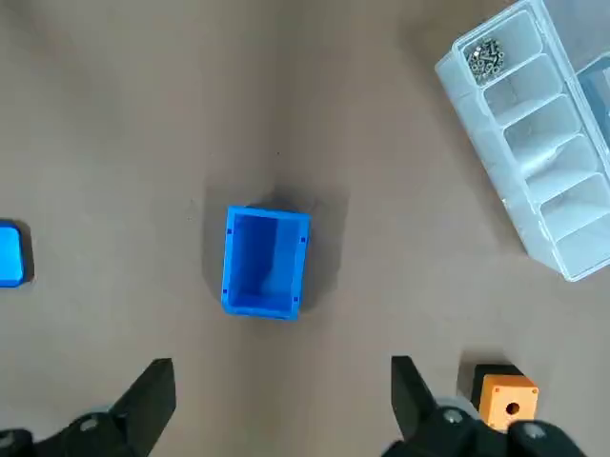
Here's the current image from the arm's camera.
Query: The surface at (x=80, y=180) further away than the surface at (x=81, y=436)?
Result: Yep
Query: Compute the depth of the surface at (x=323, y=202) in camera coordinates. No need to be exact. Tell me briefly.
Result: Roughly 58 cm from the viewpoint.
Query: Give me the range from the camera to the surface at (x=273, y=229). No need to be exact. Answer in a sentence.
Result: The camera is 59 cm from the surface at (x=273, y=229).
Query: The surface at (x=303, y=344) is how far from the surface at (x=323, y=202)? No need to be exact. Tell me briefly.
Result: Approximately 24 cm.
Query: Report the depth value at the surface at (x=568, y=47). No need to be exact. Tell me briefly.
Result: Somewhere near 52 cm.
